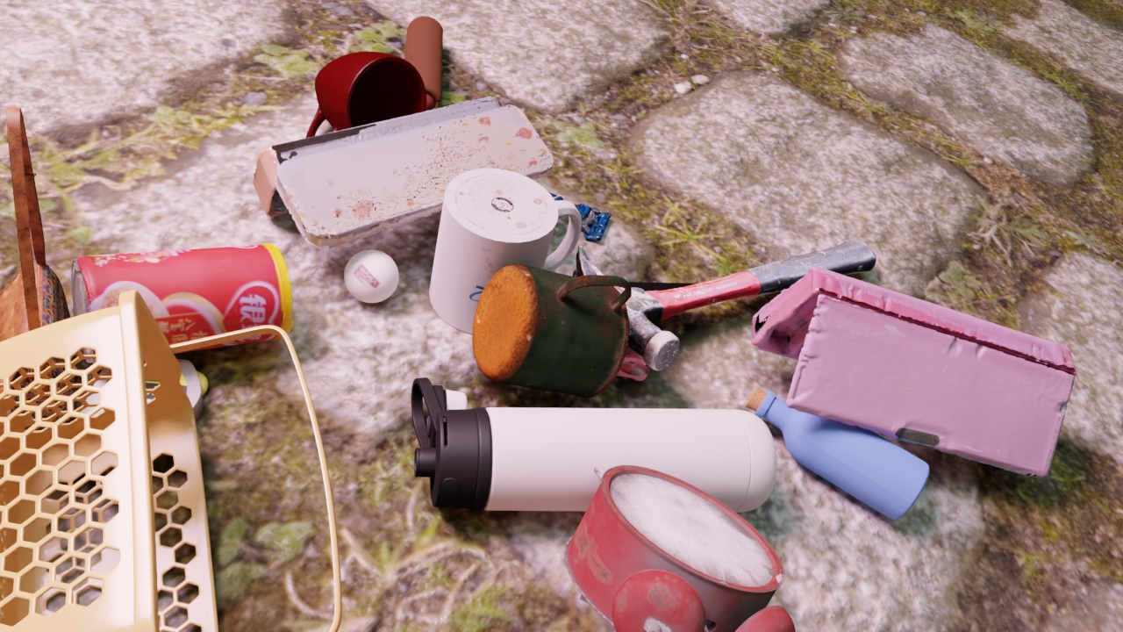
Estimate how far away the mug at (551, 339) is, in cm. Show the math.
Edge pixels: (472, 331), (628, 331)
True span across the line of sight ≈ 10.7 cm
Span in pixels = 628 - 472 = 156 px
Focal length ≈ 810 px
Depth = focal length · true span / span in pixels = 810 · 10.7 / 156 = 55.6 cm
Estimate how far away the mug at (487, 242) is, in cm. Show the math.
Edge pixels: (470, 170), (470, 333)
True span across the line of sight ≈ 12.5 cm
Span in pixels = 333 - 170 = 163 px
Depth = focal length · true span / span in pixels = 810 · 12.5 / 163 = 62.1 cm
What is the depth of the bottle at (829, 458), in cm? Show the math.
Edge pixels: (750, 395), (918, 496)
True span across the line of sight ≈ 14.3 cm
Span in pixels = √((918 - 750)² + (496 - 395)²) = 196 px
Depth = focal length · true span / span in pixels = 810 · 14.3 / 196 = 59.1 cm
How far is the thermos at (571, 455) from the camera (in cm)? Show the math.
Edge pixels: (417, 441), (776, 478)
True span across the line of sight ≈ 23.9 cm
Span in pixels = √((776 - 417)² + (478 - 441)²) = 361 px
Depth = focal length · true span / span in pixels = 810 · 23.9 / 361 = 53.6 cm
